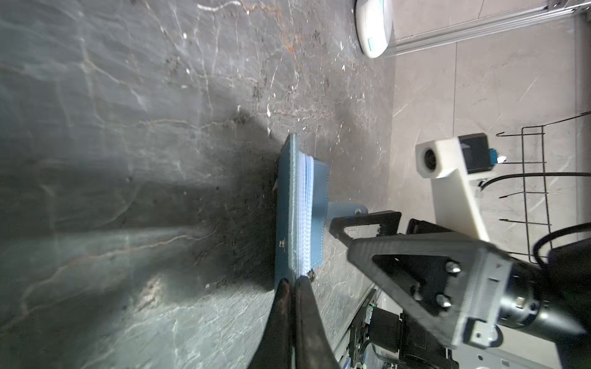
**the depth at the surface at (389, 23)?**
0.33 m

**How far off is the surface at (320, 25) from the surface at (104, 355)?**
0.27 m

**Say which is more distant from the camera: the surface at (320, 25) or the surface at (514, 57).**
the surface at (514, 57)

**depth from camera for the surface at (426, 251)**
0.14 m

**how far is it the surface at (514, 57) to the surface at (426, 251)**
0.82 m

